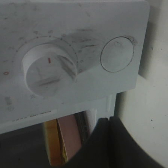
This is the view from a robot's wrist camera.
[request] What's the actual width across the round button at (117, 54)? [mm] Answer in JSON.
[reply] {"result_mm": 33}
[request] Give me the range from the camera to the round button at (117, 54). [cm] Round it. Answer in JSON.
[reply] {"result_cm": 17}
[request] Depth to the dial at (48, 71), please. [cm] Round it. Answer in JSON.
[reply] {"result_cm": 13}
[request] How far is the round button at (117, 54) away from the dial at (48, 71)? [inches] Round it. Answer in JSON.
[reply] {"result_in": 3}
